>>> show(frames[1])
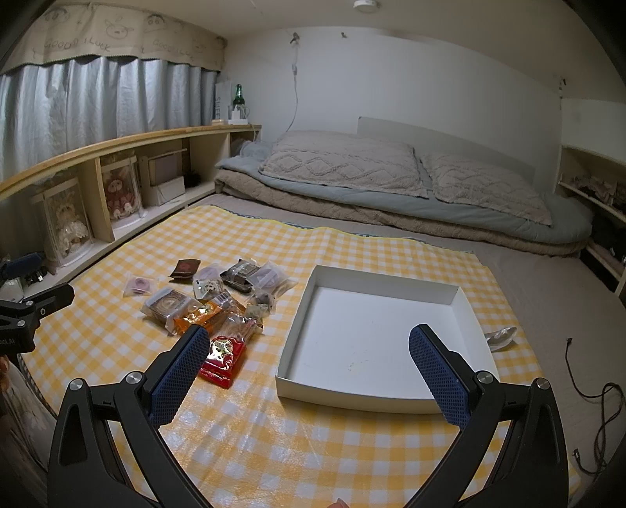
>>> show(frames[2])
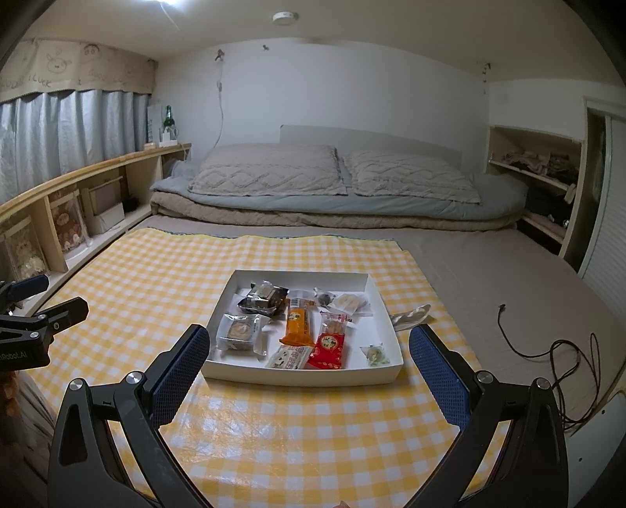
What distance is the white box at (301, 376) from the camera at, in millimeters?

308 mm.

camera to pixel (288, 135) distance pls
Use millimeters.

1258 mm.

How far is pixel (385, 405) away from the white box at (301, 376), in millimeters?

131 mm.

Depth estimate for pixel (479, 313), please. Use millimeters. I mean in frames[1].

415 mm.

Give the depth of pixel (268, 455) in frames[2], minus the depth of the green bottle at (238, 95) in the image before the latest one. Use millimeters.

-913 mm.

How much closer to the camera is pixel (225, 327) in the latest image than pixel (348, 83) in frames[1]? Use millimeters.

680 mm.

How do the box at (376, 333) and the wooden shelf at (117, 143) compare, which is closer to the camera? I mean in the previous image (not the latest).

The box.

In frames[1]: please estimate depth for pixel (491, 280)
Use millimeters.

520 mm.

